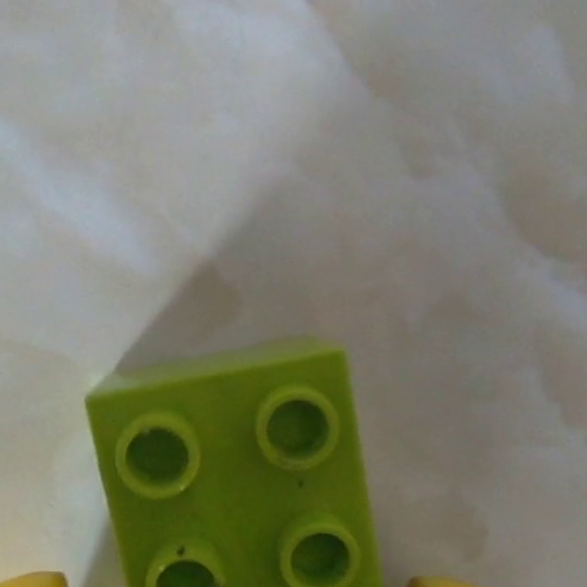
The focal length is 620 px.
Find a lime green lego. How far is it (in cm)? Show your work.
Position in the image: (230, 453)
Opposite edges: (129, 583), (373, 541)
Apparent span = √((373 - 129)² + (583 - 541)²) = 248 px
Actual span ≈ 3.0 cm
Depth = focal length · actual span / apparent span = 620 · 3.0 / 248 = 7.5 cm
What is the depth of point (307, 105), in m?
0.086
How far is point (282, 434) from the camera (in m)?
0.073
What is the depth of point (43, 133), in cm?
8.5
